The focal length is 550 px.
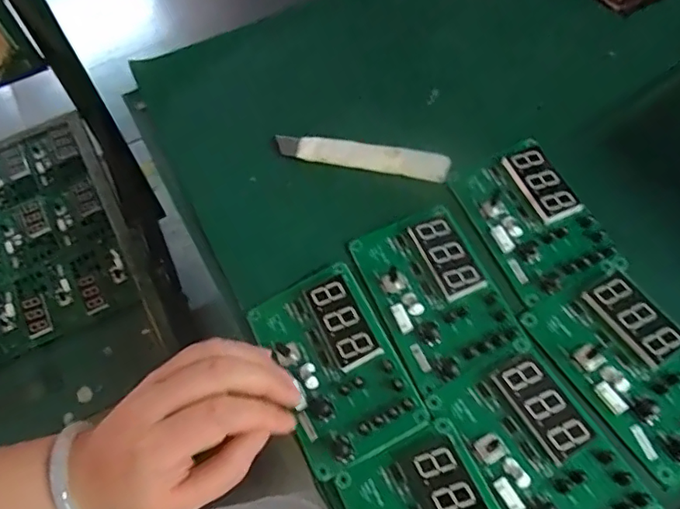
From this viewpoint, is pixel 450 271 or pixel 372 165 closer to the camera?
pixel 450 271

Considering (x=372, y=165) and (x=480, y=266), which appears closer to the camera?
(x=480, y=266)

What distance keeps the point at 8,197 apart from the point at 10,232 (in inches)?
3.16

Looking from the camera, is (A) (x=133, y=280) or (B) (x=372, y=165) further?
(A) (x=133, y=280)

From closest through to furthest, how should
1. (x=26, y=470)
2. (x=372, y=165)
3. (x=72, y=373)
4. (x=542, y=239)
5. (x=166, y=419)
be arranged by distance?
(x=166, y=419) < (x=26, y=470) < (x=542, y=239) < (x=372, y=165) < (x=72, y=373)

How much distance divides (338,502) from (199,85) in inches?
14.64

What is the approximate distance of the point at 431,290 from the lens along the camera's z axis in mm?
369

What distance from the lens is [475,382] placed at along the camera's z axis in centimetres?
33.9

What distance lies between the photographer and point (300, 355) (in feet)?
1.166

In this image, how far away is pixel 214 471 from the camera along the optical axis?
0.304 m

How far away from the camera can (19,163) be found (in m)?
0.899

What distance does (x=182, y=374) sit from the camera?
29.4 cm

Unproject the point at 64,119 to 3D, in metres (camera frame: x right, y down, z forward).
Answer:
(-0.467, -0.229, 0.934)

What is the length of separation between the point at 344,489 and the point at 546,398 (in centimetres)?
12.9

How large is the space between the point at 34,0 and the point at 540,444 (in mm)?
827

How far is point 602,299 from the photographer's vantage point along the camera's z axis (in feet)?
1.148

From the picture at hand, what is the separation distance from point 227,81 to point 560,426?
39.7 cm

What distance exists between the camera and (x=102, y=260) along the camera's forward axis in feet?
2.624

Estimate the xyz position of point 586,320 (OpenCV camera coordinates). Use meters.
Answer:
(0.158, 0.042, 0.352)

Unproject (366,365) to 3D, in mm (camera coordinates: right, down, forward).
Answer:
(17, 69, 344)

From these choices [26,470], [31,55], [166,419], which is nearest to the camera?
[166,419]

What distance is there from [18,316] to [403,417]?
646 mm

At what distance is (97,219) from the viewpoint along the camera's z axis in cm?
83.8
